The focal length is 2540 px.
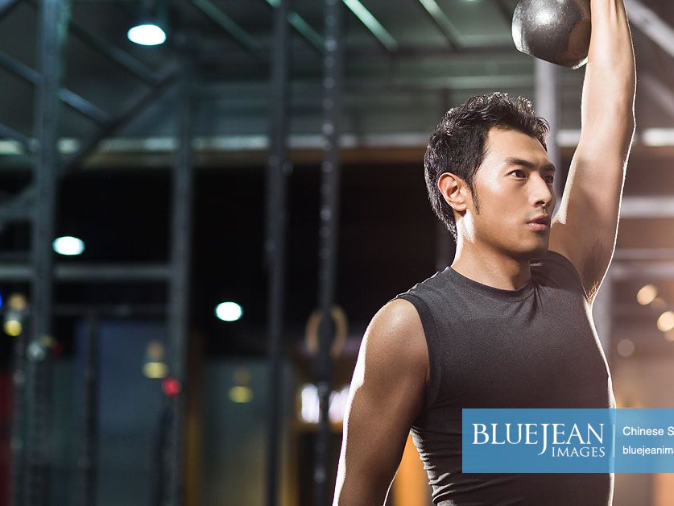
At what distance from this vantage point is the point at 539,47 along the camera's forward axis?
409 centimetres

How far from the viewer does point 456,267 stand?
12.7ft

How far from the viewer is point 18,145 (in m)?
15.6

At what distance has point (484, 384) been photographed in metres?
3.73

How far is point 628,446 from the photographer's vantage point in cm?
516

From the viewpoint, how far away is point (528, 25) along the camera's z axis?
4.10 meters

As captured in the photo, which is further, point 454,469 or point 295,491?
point 295,491

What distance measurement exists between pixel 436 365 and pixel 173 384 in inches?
417

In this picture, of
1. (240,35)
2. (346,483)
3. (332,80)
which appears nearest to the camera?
(346,483)

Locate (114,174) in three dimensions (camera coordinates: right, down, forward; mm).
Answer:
(-1533, -541, 17517)

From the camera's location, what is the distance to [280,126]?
10305mm

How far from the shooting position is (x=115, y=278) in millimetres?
15871

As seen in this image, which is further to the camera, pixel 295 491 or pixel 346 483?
pixel 295 491

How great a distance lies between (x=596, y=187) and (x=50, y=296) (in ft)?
23.1

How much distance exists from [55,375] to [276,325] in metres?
11.5

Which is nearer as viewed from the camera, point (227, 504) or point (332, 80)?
point (332, 80)

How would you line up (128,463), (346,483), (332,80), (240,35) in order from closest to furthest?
(346,483) → (332,80) → (240,35) → (128,463)

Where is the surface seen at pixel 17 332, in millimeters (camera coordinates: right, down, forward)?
(-2559, 635, 20325)

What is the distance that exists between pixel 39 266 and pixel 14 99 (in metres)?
6.13

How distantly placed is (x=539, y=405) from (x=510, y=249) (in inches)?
9.8

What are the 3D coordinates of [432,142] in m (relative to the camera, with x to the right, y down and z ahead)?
(0.15, -0.17, 3.95)

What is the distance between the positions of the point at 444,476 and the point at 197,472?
17759mm

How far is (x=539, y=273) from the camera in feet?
13.0
